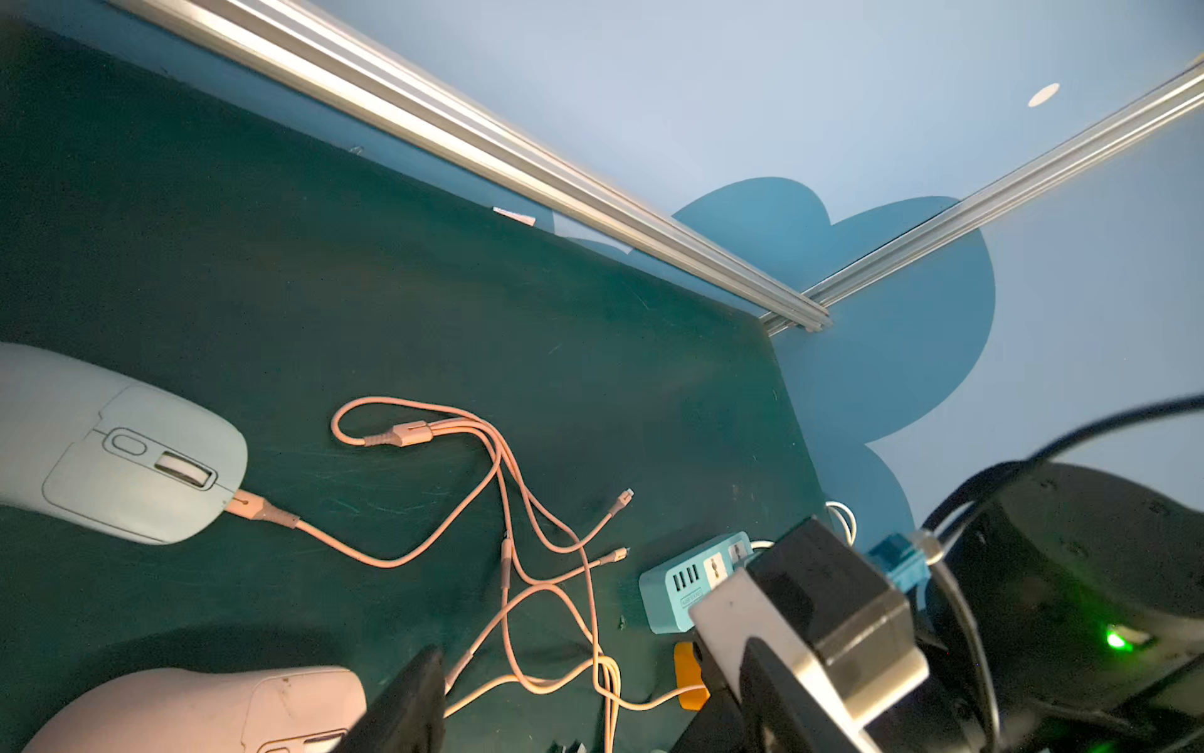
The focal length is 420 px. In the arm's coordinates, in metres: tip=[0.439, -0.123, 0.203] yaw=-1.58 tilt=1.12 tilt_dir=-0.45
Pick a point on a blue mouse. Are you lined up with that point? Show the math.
Blue mouse: pixel (116, 450)
Where the gripper would land, going straight down: (358, 645)
Gap right in the picture ≈ -0.114 m
Gap up in the picture ≈ 0.066 m
Picture right, in the arm's axes = (cos(yaw), sin(yaw)) = (cos(-1.58), sin(-1.58)) = (-0.009, -1.000)
Picture up, in the arm's axes = (-sin(yaw), cos(yaw)) = (1.000, -0.009)
Move = gap right × picture right + gap up × picture up = -0.114 × (-0.009, -1.000) + 0.066 × (1.000, -0.009) = (0.067, 0.113) m
New position = tip + move = (0.439, -0.123) + (0.067, 0.113) = (0.506, -0.010) m
Length of the move = √(0.067² + 0.113²) = 0.131 m
Lined up (within 0.02 m)? 0.131 ≥ 0.02, so no
